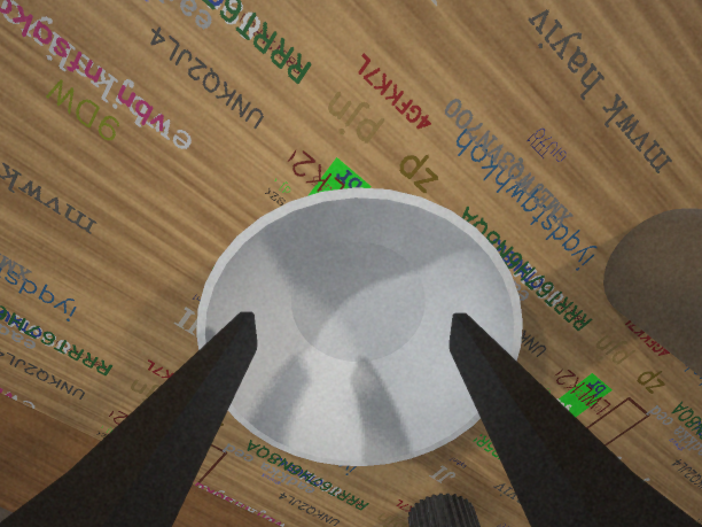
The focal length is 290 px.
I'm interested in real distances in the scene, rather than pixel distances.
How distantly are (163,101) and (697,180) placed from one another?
226 mm

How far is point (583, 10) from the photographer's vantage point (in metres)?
0.105

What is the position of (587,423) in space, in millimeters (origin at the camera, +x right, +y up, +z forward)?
(139, -94, 173)

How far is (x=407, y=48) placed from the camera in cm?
10.9

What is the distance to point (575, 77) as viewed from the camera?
112 mm

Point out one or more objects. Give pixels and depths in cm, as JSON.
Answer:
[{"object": "bowl", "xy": [358, 323], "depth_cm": 14.5}, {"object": "gear", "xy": [444, 516], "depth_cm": 18.3}]

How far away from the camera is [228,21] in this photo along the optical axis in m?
0.106

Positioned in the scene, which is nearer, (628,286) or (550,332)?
(628,286)

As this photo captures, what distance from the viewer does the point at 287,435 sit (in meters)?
0.129

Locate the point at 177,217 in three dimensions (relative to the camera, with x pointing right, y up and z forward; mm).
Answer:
(-77, 20, 131)

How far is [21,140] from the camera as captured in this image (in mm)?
120

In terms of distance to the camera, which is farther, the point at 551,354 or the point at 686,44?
the point at 551,354

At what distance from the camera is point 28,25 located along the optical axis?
0.107 metres

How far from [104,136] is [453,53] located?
14.1 centimetres

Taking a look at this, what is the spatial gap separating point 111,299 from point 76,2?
0.118 m

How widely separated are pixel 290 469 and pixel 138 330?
122mm

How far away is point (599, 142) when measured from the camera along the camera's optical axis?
120 millimetres
